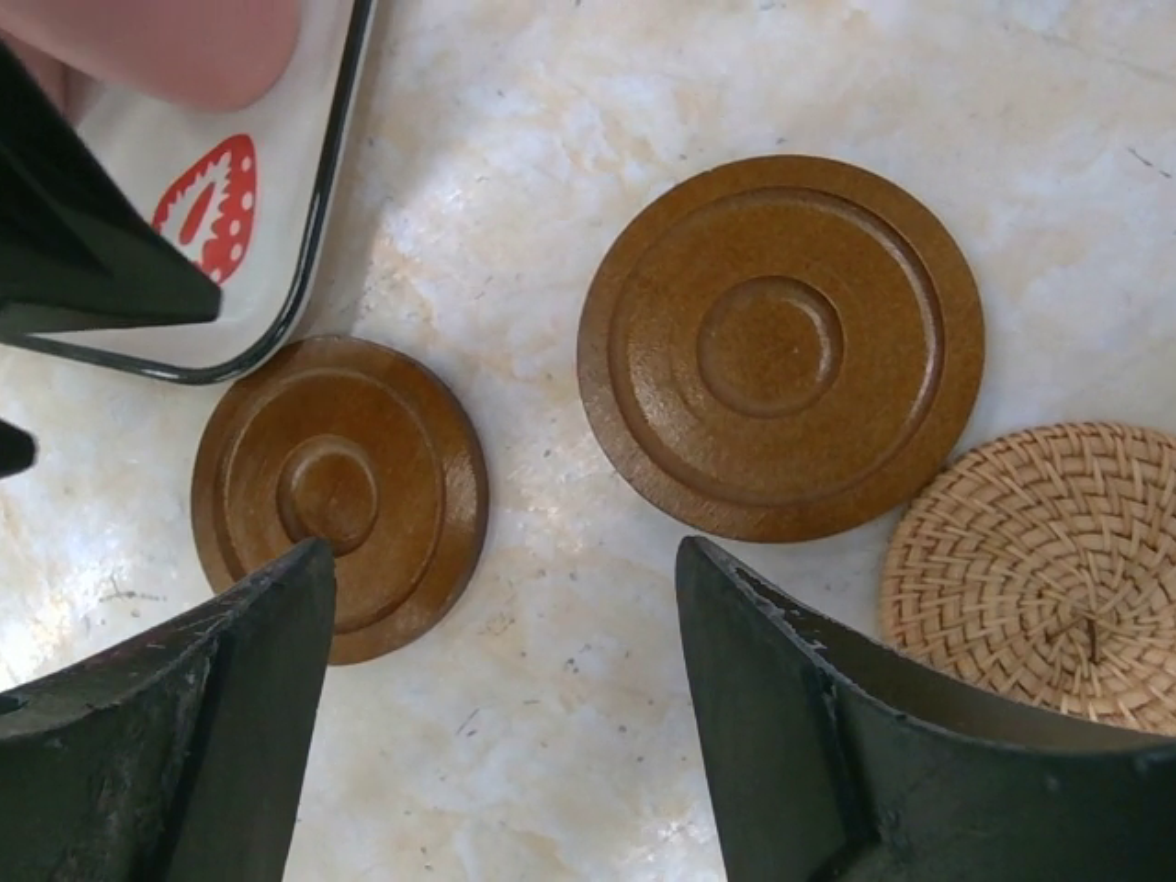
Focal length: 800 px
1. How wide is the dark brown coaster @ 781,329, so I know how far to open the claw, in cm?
About 10.8 centimeters, judging by the image.
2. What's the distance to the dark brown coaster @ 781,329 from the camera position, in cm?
I'd say 22.6 centimeters.
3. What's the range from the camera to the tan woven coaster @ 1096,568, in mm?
Its depth is about 202 millimeters.
